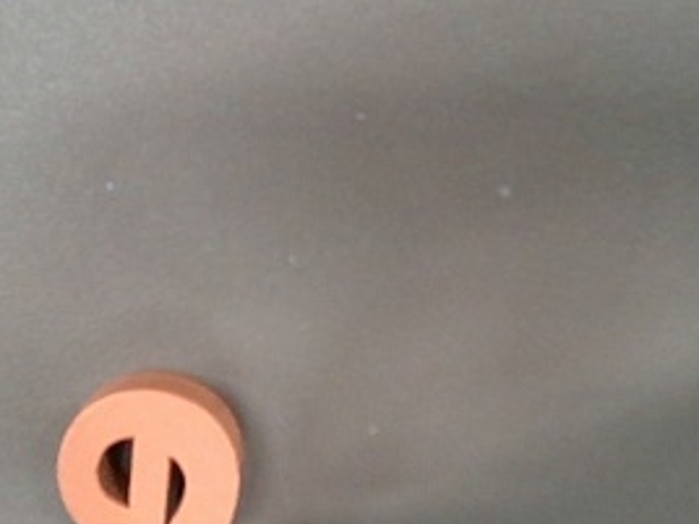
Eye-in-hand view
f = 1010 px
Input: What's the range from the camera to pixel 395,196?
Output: 138 mm
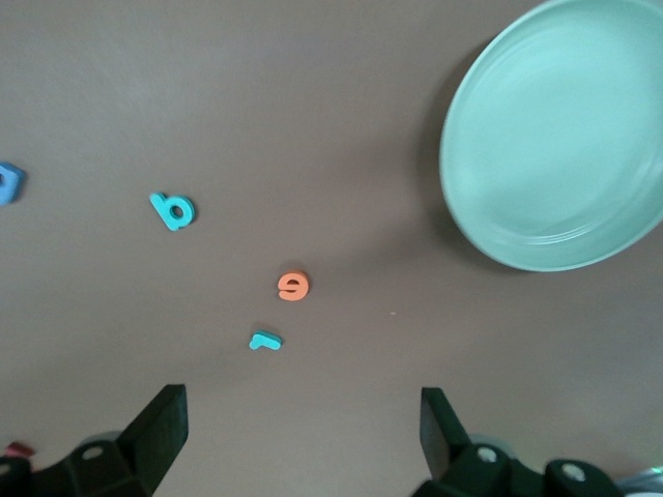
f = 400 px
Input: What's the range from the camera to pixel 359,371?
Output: 380 mm
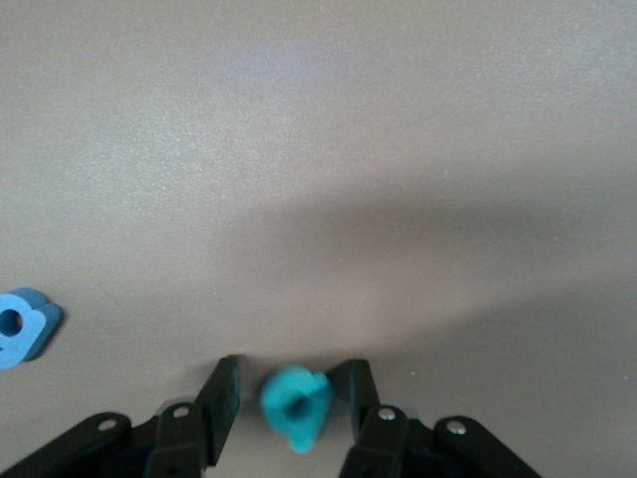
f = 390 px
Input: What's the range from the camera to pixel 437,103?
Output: 140 mm
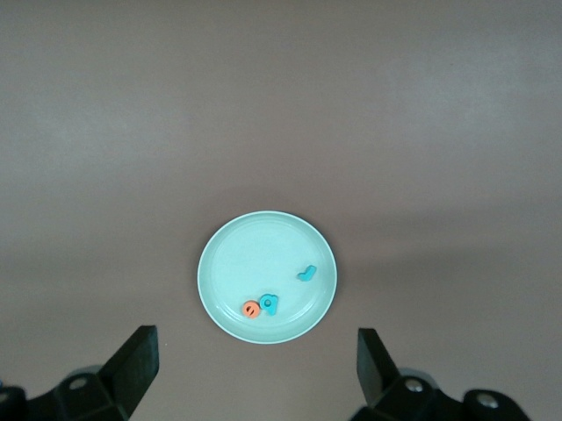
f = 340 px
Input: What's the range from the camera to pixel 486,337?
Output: 541 mm
